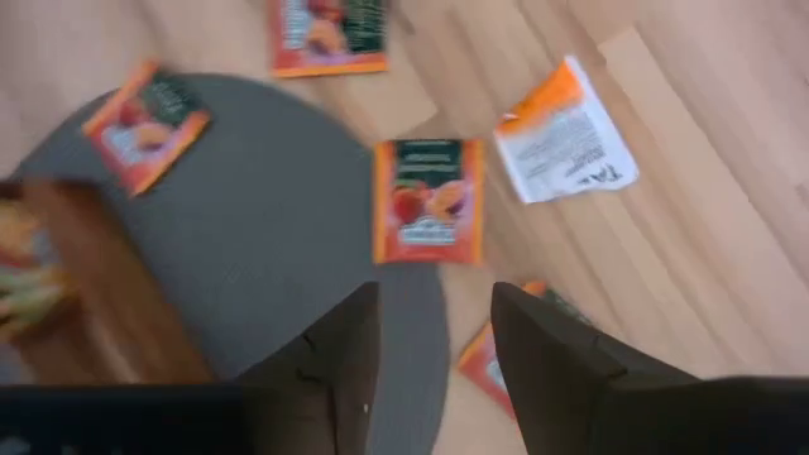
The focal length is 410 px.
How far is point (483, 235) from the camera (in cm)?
25.3
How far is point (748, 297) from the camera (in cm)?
22.9
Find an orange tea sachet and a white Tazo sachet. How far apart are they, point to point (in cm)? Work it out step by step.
Orange tea sachet: pixel (427, 178), depth: about 25.2 cm
White Tazo sachet: pixel (563, 149), depth: about 23.7 cm
Difference in the image plane: about 7.9 cm
Depth difference = 25.2 - 23.7 = 1.5 cm
Distance = sqrt(difference in the image plane^2 + depth difference^2) = sqrt(7.9^2 + 1.5^2) = 8.0 cm
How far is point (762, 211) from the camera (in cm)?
22.6
